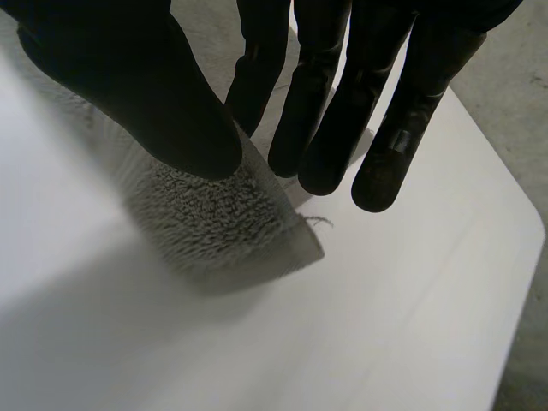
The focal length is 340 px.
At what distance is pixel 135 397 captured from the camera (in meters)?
0.193

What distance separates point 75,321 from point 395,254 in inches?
10.81

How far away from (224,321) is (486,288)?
347 mm

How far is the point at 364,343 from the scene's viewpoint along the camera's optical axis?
0.928ft

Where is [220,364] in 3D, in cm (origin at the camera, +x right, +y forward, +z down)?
(-3.3, 22.1, 10.7)

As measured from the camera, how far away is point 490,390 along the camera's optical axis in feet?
1.158

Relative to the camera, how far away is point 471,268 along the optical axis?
1.324 ft

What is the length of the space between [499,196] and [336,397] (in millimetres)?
452

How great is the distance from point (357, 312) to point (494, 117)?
511 millimetres

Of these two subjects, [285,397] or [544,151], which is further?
[544,151]

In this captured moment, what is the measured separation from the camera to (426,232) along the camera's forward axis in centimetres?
37.4

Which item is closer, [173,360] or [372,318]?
[173,360]

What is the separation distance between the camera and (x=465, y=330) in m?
0.360

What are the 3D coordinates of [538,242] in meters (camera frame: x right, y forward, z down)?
(0.440, 0.550, 0.066)

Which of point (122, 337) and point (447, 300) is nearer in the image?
point (122, 337)

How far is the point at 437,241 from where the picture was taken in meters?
0.380

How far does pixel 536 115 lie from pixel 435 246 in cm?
37.2

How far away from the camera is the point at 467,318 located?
36.8 centimetres

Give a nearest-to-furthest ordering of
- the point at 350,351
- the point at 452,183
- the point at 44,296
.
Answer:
1. the point at 44,296
2. the point at 350,351
3. the point at 452,183

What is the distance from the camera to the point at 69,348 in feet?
0.609

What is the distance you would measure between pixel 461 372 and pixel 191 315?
287 millimetres

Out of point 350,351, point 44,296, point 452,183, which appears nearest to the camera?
point 44,296

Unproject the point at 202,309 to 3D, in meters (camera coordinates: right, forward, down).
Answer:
(-0.046, 0.225, 0.071)
